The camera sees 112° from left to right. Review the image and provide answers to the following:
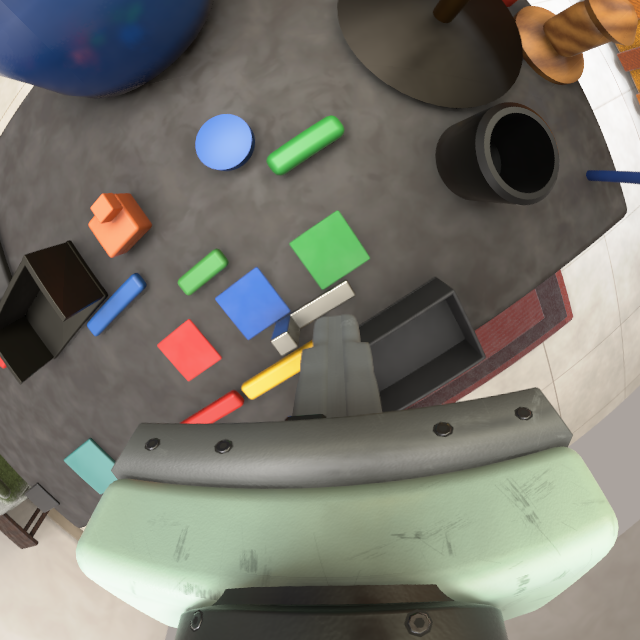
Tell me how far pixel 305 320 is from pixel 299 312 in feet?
0.04

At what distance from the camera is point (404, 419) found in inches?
2.82

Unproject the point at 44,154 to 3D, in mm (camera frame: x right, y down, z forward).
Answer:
(-345, -207, 269)

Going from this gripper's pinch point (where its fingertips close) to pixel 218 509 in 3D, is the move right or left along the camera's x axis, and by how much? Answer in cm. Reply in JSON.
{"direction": "left", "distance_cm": 2.8}

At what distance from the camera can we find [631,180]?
21.5 cm

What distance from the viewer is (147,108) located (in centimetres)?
26.4

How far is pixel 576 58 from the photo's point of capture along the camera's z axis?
0.21m

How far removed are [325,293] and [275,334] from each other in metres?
0.07

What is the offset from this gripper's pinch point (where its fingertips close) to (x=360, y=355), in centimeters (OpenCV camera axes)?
(0.7, 0.7, -4.1)

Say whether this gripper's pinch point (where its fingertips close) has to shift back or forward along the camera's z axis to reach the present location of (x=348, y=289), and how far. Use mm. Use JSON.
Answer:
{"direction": "forward", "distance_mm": 171}

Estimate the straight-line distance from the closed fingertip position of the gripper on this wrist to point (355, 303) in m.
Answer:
0.19

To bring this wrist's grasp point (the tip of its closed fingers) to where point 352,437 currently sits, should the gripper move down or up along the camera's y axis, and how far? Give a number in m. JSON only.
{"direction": "down", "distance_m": 0.019}

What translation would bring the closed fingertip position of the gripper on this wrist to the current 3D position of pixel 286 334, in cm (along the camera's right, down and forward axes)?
(-4.0, 0.7, 13.9)

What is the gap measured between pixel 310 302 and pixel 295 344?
5.4 cm

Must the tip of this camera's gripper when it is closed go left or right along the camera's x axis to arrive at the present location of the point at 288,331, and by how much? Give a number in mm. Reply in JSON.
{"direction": "left", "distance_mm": 38}

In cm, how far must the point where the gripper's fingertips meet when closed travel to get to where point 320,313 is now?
18.1

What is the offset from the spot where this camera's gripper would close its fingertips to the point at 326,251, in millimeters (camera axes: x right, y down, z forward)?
(-2, -75, 159)

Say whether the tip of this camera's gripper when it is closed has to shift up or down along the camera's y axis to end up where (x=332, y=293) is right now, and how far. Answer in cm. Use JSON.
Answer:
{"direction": "up", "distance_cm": 3.4}

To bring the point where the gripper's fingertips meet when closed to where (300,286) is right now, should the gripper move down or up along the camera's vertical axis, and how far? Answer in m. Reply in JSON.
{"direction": "up", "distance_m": 0.041}

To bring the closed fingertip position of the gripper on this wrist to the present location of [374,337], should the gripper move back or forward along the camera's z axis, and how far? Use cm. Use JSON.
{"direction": "forward", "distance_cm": 14.5}
